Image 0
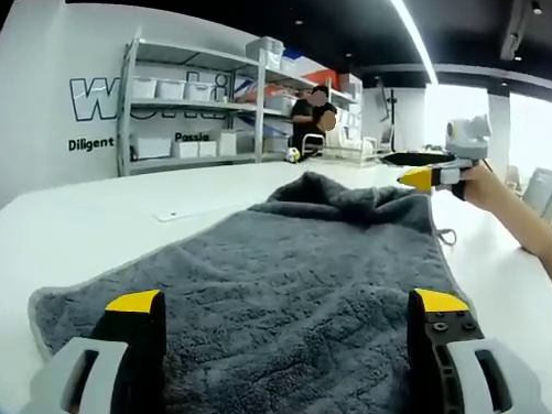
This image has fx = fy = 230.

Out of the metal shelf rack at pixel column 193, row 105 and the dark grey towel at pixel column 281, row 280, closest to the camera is the dark grey towel.
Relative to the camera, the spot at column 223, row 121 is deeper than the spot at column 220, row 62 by 0.64 m.
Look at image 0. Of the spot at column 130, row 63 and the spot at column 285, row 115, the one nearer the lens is the spot at column 130, row 63.
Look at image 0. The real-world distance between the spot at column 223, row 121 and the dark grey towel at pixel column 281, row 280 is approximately 3.09 m.
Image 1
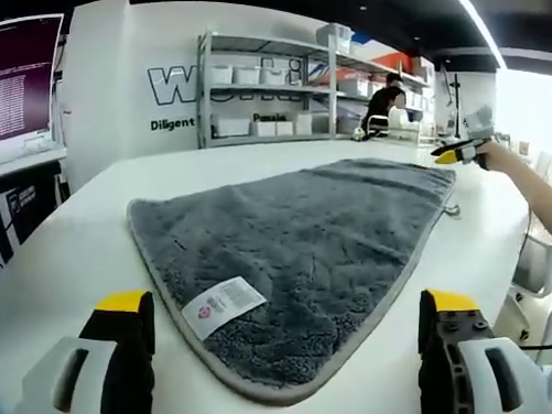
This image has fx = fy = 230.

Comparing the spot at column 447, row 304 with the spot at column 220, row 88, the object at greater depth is the spot at column 220, row 88.
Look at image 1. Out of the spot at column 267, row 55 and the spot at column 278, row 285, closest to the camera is the spot at column 278, row 285.
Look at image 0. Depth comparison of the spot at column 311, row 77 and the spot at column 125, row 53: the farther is the spot at column 311, row 77.
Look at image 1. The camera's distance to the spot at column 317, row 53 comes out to 2.60 m.
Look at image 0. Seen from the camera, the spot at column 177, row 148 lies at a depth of 2.25 m.
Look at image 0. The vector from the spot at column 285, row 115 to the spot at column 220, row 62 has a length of 1.13 m.
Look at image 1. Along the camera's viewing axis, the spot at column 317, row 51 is 2.47 m out.
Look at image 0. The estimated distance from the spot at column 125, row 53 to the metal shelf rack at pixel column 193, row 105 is 1.13 m.
